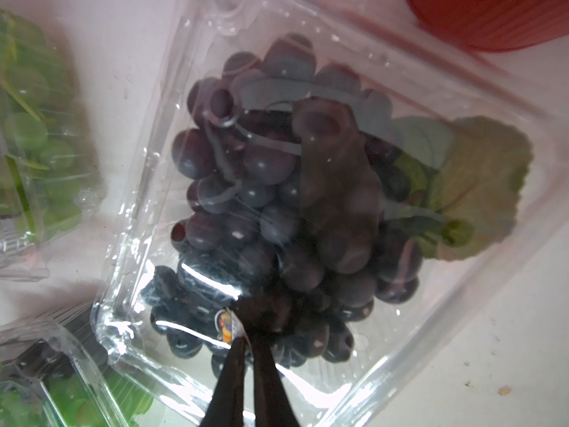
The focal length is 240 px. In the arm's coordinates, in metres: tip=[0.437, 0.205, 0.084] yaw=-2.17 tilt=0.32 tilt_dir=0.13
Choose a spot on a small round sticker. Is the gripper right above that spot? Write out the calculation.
Small round sticker: pixel (226, 325)
Spot straight below the gripper: (275, 267)
Error right in the image: about -0.011 m
Error up in the image: about 0.008 m, after correcting for the viewing angle (in raw pixels, the point is below the landing spot)
Image right, in the arm's axes = (cos(yaw), sin(yaw)) = (cos(-2.17), sin(-2.17)) = (-0.564, -0.826)
Image up, in the arm's axes = (-sin(yaw), cos(yaw)) = (0.826, -0.564)
Move = error right * image right + error up * image up = -0.011 * (-0.564, -0.826) + 0.008 * (0.826, -0.564) = (0.013, 0.005) m
New position = tip + move = (0.437, 0.205) + (0.013, 0.005) = (0.450, 0.210) m
Distance to move = sqrt(0.013^2 + 0.005^2) = 0.014 m
Lined up (within 0.02 m)? 0.014 < 0.02, so yes
